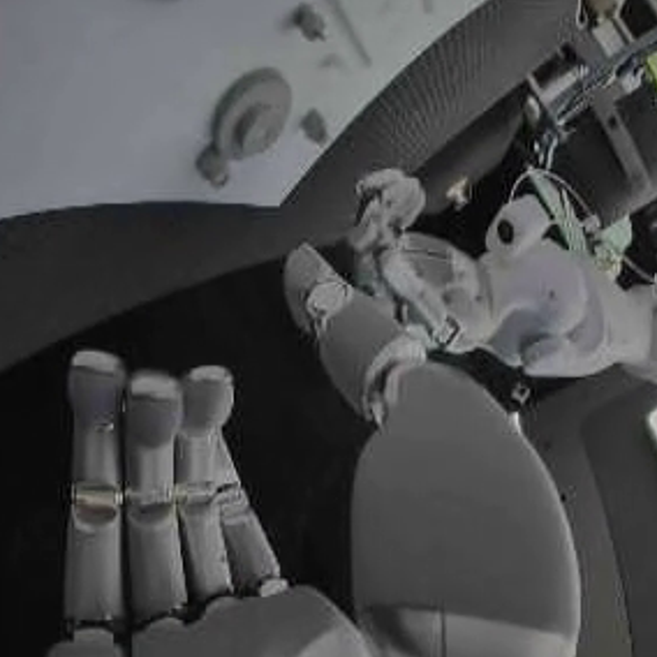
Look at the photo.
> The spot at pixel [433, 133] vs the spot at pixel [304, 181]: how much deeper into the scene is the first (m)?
~0.156 meters
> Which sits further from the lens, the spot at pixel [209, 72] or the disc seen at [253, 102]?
the disc seen at [253, 102]
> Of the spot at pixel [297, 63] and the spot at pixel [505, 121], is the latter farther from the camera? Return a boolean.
true
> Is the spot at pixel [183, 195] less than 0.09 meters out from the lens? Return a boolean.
false
